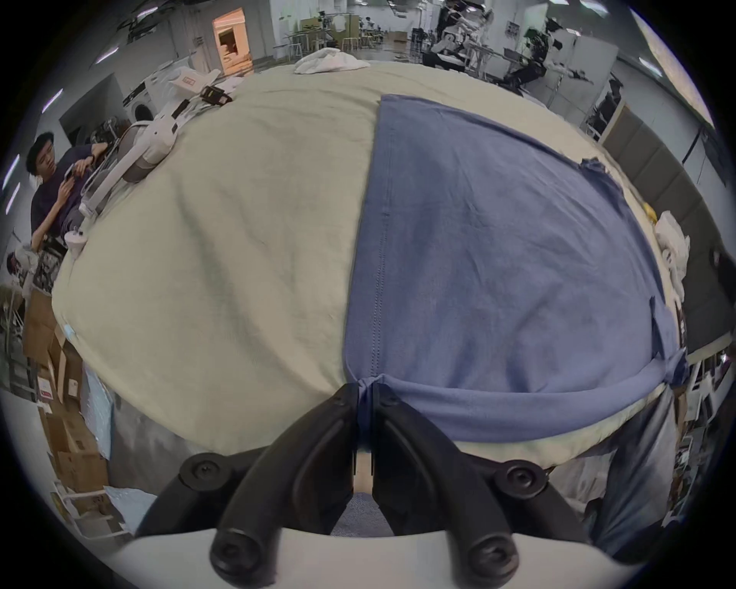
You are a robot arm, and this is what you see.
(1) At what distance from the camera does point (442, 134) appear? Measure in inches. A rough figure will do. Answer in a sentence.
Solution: Point (442, 134) lies at roughly 9in from the camera.
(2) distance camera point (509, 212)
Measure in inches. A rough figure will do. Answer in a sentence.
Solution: The estimated depth of point (509, 212) from the camera is 8in.
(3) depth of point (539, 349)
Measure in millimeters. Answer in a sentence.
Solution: The camera is separated from point (539, 349) by 160mm.
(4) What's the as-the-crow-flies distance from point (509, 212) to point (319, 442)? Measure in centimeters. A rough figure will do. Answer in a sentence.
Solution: The 3D distance between point (509, 212) and point (319, 442) comes to 26cm.
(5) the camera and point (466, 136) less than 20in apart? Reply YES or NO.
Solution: YES.
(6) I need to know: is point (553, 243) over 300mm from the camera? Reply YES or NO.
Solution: NO.
